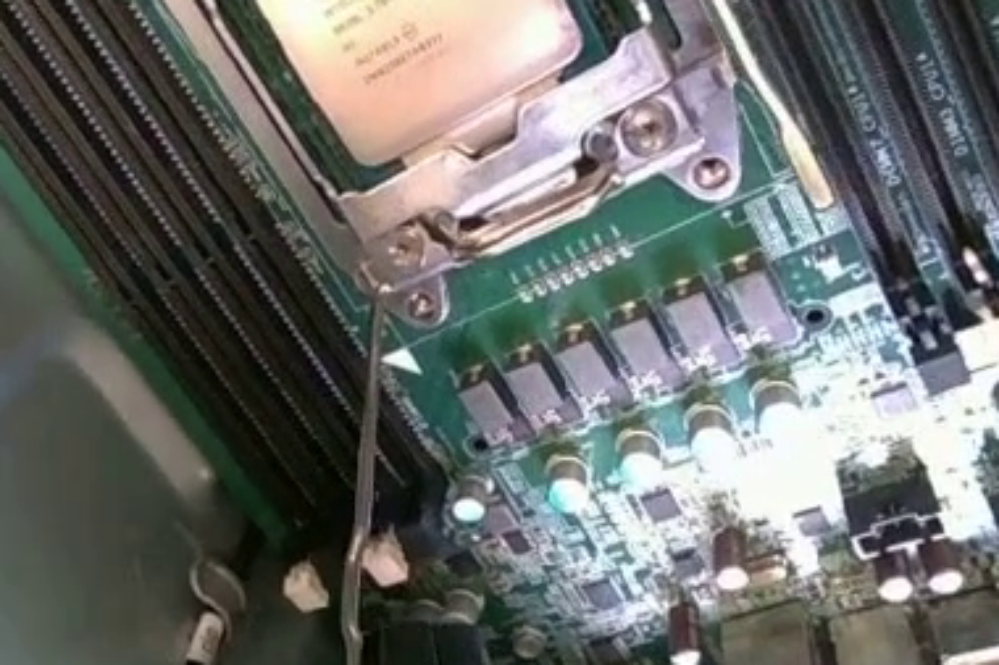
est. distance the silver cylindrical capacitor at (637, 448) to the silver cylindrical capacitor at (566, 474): 0.015m
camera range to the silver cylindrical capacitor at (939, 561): 0.185m
